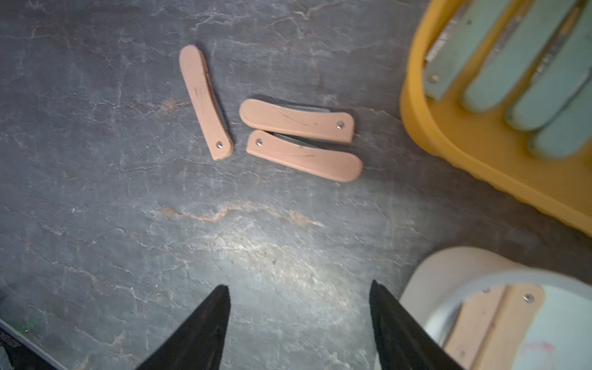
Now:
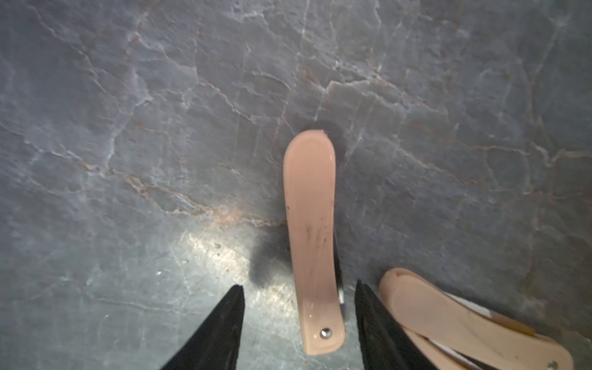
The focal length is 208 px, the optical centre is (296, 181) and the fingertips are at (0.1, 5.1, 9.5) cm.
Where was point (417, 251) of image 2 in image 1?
[258, 90]
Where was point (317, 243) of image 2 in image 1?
[201, 95]
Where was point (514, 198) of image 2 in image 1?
[295, 43]
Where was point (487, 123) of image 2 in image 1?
[269, 11]
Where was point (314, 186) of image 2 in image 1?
[194, 69]
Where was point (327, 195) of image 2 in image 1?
[201, 72]
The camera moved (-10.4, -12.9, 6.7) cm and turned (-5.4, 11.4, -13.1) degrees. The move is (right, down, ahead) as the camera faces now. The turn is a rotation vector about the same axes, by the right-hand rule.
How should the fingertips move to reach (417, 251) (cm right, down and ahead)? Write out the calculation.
In image 1: (258, 90)
Lens distortion: small, but non-square pixels can throw off triangulation
Depth by eye ≈ 9.7 cm
Right of the camera ≈ 5.7 cm
Down from the camera ≈ 3.1 cm
From the fingertips = (right, down, depth) − fingertips = (5.7, 3.1, 9.7) − (0.1, 5.1, 9.5) = (5.6, -2.0, 0.2) cm
Between the fingers? no
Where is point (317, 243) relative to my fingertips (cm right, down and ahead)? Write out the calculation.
In image 1: (201, 95)
Lens distortion: small, but non-square pixels can throw off triangulation
Depth by eye ≈ 8.9 cm
Right of the camera = (x − centre x) × depth ÷ focal length = (317 − 296) × 8.9 ÷ 208 = 0.9 cm
Down from the camera = (y − centre y) × depth ÷ focal length = (243 − 181) × 8.9 ÷ 208 = 2.7 cm
From the fingertips = (right, down, depth) − fingertips = (0.9, 2.7, 8.9) − (0.1, 5.1, 9.5) = (0.8, -2.4, -0.6) cm
Between the fingers? no
